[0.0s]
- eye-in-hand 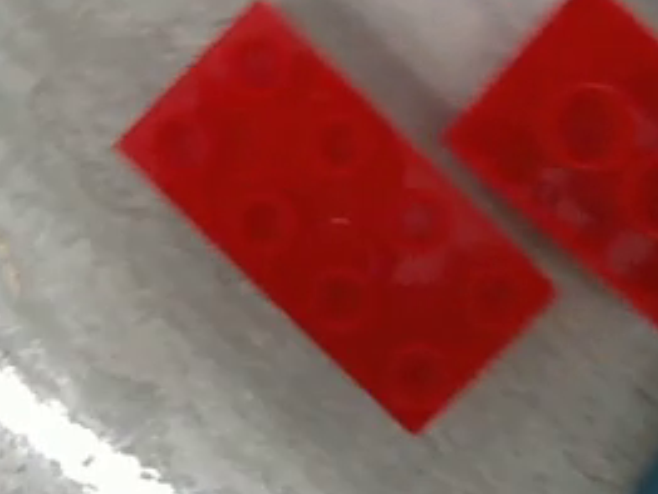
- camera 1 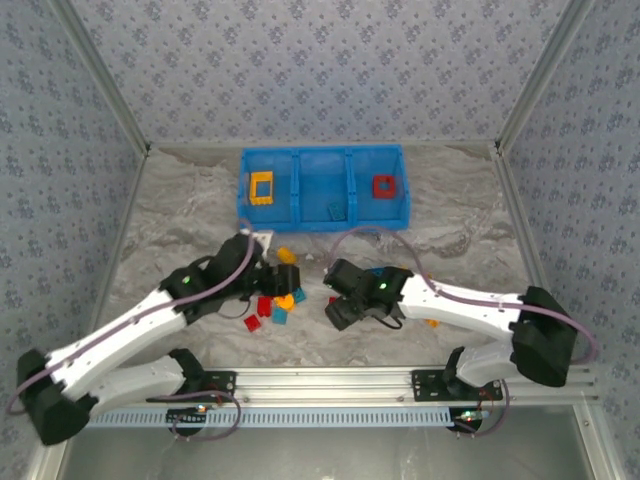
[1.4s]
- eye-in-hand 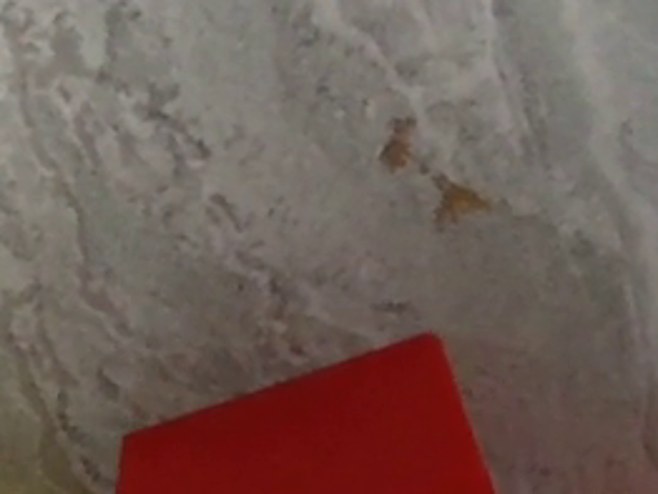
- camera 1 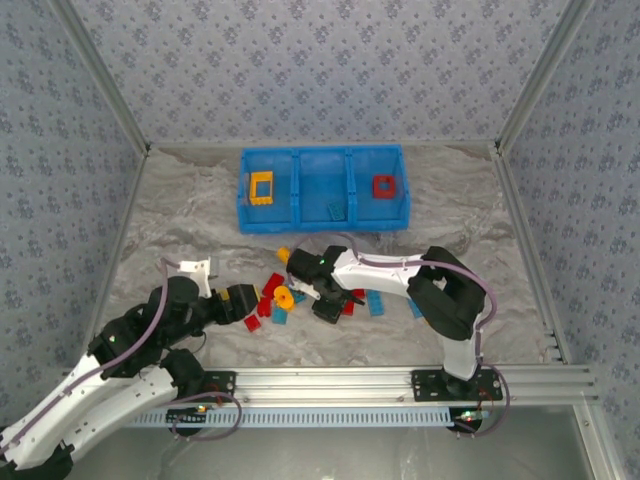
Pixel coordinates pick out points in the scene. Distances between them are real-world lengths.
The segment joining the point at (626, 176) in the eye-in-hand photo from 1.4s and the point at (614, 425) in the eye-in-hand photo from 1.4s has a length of 0.028 m.
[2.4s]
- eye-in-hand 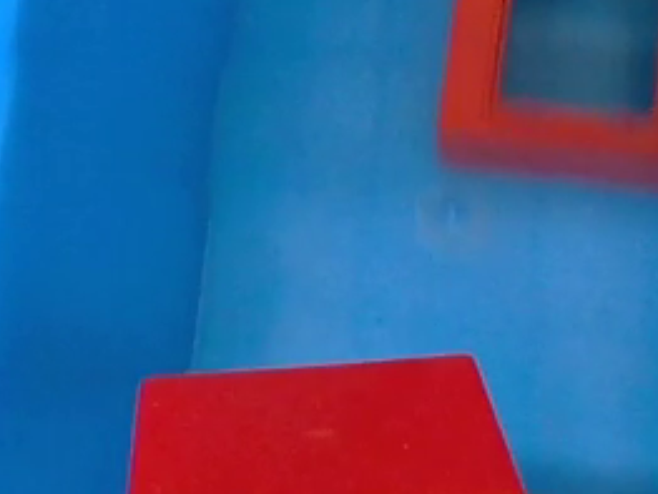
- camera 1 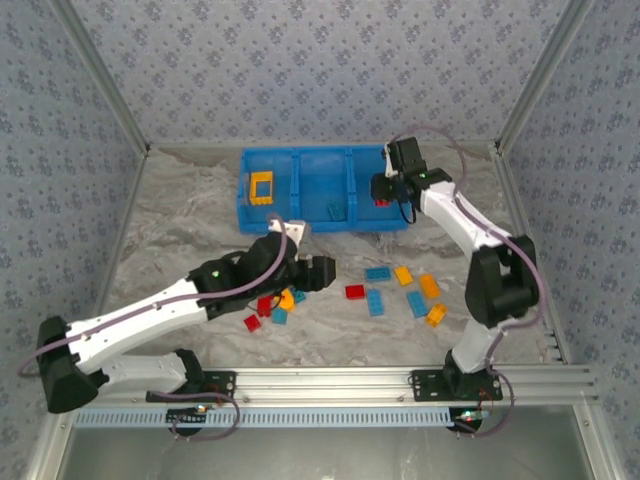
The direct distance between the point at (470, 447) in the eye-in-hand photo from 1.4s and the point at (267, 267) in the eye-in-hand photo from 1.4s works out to 0.023 m.
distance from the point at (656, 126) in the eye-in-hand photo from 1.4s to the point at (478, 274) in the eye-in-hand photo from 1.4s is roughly 0.020 m
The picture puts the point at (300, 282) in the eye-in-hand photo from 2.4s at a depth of 0.249 m.
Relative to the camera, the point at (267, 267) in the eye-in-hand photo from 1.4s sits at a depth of 0.086 m.
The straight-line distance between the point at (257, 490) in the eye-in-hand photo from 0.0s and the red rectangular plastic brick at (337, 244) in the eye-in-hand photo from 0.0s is 0.050 m.
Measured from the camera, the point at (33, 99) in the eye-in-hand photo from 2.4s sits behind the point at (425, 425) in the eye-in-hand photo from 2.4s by 0.076 m.
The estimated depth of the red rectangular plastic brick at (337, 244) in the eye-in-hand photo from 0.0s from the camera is 0.146 m.
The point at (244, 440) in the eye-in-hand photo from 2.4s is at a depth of 0.080 m.
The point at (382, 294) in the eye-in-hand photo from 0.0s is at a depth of 0.147 m.
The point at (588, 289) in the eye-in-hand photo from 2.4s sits 0.239 m from the camera.
